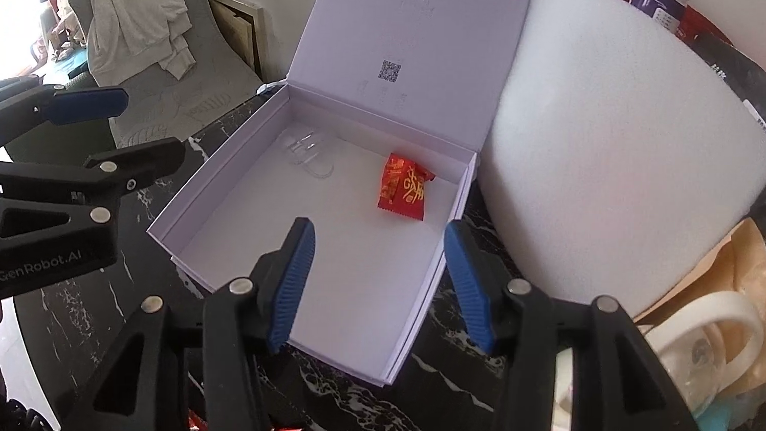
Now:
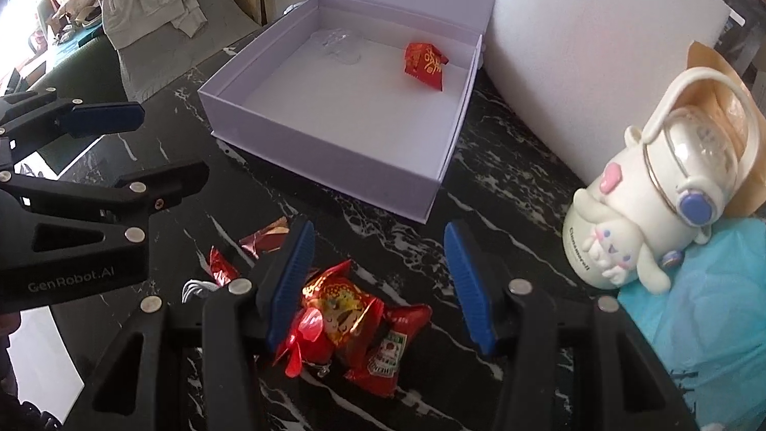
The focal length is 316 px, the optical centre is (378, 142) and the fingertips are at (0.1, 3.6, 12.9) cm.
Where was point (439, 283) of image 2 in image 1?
out of view
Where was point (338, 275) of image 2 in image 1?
out of view
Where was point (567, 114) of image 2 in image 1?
[562, 265]
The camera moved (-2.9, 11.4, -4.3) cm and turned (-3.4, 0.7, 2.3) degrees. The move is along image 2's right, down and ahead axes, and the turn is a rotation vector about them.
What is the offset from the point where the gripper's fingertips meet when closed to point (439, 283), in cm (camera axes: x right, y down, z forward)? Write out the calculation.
In image 1: out of view, so can't triangulate
Depth ~ 21.6 cm
Right of the camera ~ 4.6 cm
Down from the camera ~ 10.6 cm
Offset = (right, down, depth) - fingertips = (4.6, 10.6, 21.6) - (0.1, 3.6, 12.9) = (4.5, 7.0, 8.7) cm
Between the fingers? no
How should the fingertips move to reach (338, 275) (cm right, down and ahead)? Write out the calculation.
In image 1: out of view, so can't triangulate
Depth ~ 19.0 cm
Right of the camera ~ -2.5 cm
Down from the camera ~ 8.6 cm
Offset = (right, down, depth) - fingertips = (-2.5, 8.6, 19.0) - (0.1, 3.6, 12.9) = (-2.6, 5.0, 6.1) cm
Between the fingers? no
